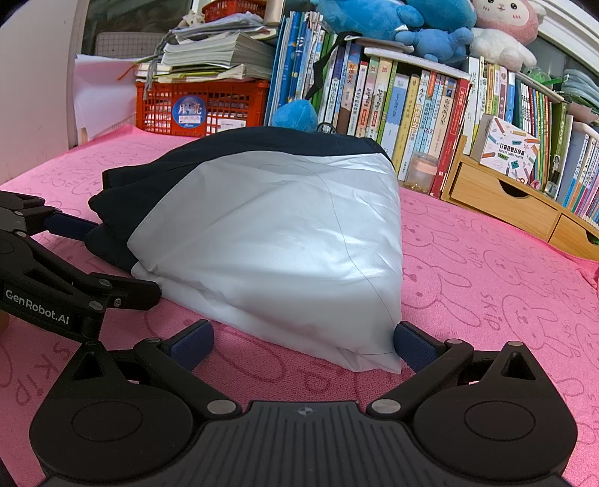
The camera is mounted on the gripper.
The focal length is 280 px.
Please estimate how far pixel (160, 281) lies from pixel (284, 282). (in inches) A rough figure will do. 3 inches.
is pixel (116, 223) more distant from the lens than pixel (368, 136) Nope.
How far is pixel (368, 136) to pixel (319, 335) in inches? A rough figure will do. 18 inches.
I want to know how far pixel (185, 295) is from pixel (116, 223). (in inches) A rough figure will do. 3 inches.
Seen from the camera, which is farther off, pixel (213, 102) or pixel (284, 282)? Pixel (213, 102).
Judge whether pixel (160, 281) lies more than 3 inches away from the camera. Yep.
